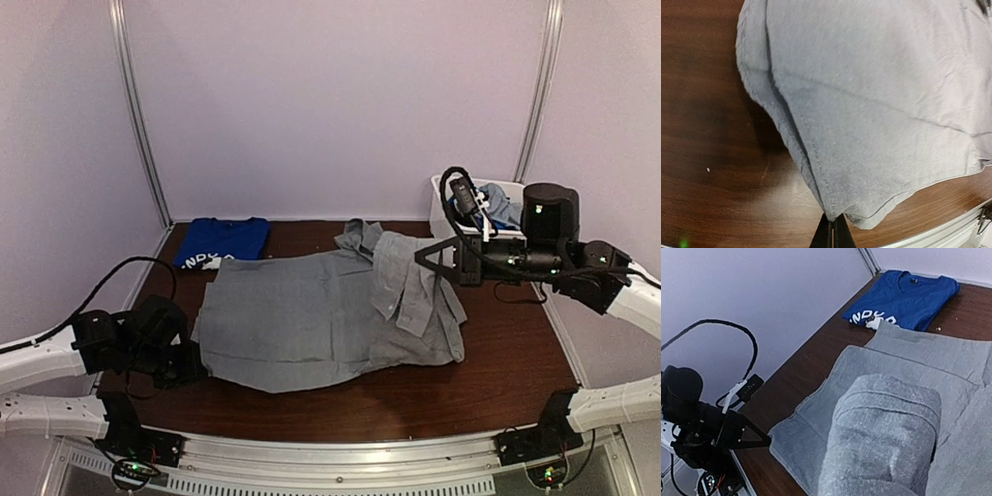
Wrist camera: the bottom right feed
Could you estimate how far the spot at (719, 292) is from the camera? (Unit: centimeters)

Roughly 69.2 centimeters.

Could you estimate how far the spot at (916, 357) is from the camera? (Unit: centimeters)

Roughly 55.8 centimeters.

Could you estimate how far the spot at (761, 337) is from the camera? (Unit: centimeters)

Roughly 79.8 centimeters.

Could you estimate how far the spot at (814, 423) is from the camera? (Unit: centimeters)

Roughly 58.3 centimeters.

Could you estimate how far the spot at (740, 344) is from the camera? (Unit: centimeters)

Roughly 76.7 centimeters.

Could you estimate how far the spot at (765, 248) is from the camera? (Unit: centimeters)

Roughly 72.3 centimeters.

